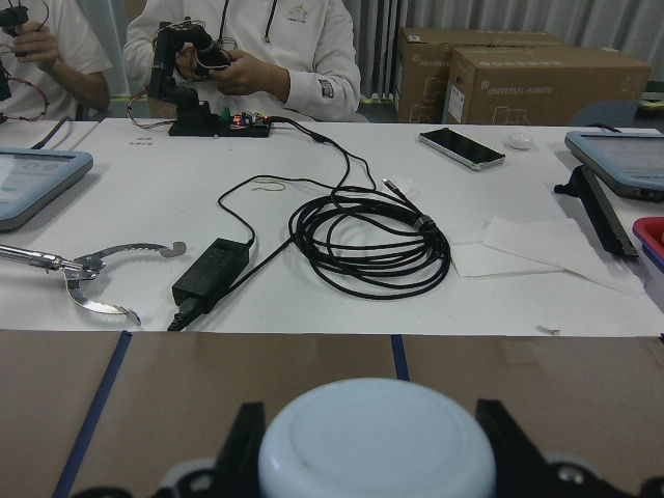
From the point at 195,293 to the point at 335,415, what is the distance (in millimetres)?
450

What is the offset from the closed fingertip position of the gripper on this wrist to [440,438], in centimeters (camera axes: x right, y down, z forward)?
(1.4, -1.2, -4.4)

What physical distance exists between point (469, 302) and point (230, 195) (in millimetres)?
410

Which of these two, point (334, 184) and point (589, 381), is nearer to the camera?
point (589, 381)

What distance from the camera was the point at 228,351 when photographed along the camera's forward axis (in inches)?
16.36

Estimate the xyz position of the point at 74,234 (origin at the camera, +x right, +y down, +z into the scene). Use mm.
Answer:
(-365, -20, 676)

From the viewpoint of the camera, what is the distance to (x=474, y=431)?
0.388 ft

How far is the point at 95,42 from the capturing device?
134.6 cm

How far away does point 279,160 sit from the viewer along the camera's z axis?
88.4 centimetres

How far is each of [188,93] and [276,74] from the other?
314 mm

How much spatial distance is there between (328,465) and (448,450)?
0.093 ft

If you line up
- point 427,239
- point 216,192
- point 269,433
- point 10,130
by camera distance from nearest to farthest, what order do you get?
point 269,433 → point 427,239 → point 216,192 → point 10,130

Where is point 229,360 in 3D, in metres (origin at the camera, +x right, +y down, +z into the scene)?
(-0.088, 0.094, 0.407)

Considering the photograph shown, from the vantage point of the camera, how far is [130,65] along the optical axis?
131.6cm

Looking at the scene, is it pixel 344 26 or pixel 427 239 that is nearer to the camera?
pixel 427 239

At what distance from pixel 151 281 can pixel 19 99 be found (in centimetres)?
87.2

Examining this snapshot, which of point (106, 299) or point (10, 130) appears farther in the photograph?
point (10, 130)

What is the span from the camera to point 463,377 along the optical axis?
0.399 m

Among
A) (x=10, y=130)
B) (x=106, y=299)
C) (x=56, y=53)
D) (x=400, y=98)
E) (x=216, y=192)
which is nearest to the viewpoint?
(x=106, y=299)

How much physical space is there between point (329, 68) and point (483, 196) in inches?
27.91

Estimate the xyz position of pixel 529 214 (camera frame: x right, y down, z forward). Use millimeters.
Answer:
(303, -54, 748)

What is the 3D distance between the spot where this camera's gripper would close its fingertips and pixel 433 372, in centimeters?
25.5

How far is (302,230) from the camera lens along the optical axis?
685mm

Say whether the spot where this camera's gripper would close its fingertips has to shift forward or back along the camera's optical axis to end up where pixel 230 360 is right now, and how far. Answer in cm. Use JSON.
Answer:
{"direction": "forward", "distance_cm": 24.7}

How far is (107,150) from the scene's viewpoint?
90.2 cm

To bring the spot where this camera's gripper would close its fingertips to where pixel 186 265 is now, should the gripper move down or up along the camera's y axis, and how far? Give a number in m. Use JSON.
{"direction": "up", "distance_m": 0.037}

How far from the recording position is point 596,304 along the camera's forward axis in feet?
1.915
